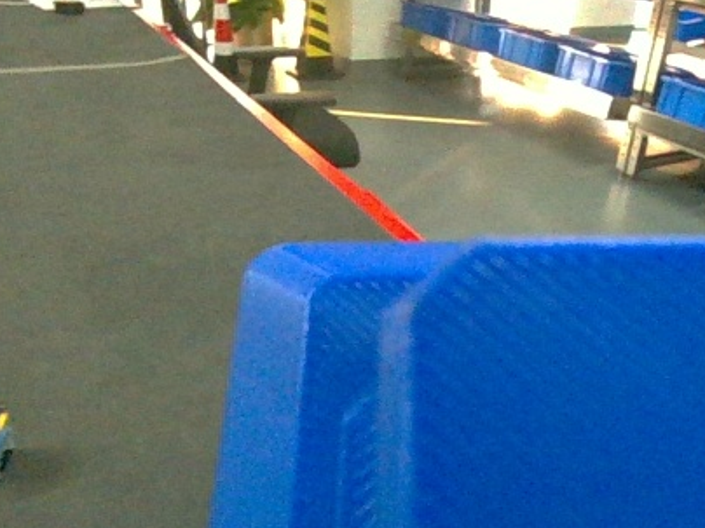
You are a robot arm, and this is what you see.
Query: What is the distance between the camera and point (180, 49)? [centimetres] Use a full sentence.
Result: Point (180, 49) lies at roughly 156.8 centimetres from the camera.
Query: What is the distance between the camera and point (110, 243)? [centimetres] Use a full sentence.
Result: Point (110, 243) lies at roughly 76.4 centimetres from the camera.
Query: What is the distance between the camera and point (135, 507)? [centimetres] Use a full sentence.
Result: Point (135, 507) lies at roughly 44.0 centimetres from the camera.
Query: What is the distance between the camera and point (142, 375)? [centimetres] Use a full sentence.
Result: Point (142, 375) lies at roughly 56.0 centimetres from the camera.
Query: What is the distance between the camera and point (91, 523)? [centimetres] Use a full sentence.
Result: Point (91, 523) lies at roughly 42.9 centimetres from the camera.
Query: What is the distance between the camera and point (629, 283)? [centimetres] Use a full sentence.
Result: Point (629, 283) lies at roughly 6.2 centimetres from the camera.
